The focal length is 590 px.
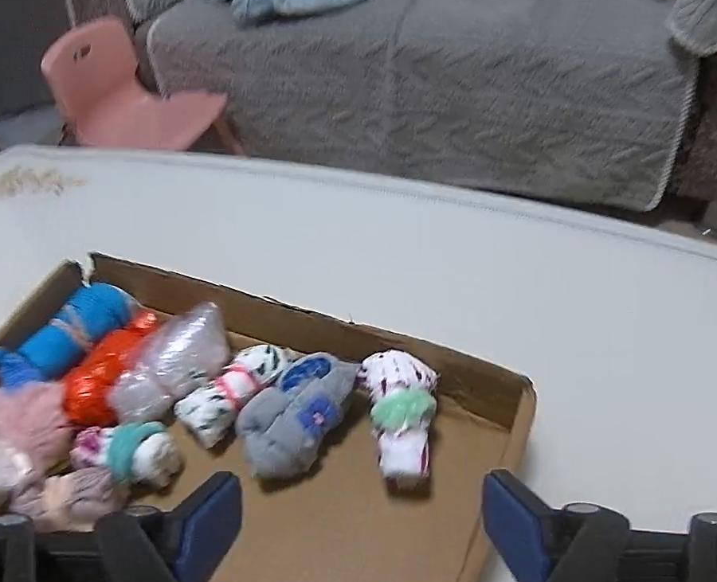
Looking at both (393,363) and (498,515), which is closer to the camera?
(498,515)

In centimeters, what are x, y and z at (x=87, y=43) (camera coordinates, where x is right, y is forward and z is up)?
(-57.9, 110.3, 54.6)

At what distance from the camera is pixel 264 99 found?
1228 mm

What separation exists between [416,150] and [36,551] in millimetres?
1184

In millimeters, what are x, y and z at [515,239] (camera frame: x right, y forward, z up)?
(117, 431, 40)

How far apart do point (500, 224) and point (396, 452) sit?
0.23 meters

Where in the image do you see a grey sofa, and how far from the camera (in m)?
[413,66], 1.079 m

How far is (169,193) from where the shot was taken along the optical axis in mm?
525

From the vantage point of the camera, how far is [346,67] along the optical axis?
112.6 cm

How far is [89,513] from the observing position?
0.883 ft

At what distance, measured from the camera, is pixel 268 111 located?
1245 mm

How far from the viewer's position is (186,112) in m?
1.22

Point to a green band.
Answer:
(405,420)

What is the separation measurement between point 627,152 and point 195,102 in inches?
35.76

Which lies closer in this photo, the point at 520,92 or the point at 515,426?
the point at 515,426

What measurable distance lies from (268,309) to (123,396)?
9.8 centimetres

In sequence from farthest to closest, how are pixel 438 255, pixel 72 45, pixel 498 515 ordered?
1. pixel 72 45
2. pixel 438 255
3. pixel 498 515

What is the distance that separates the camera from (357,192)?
0.49 m

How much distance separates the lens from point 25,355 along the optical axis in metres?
0.32

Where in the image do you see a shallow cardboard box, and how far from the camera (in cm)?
[439, 547], 26.4 cm
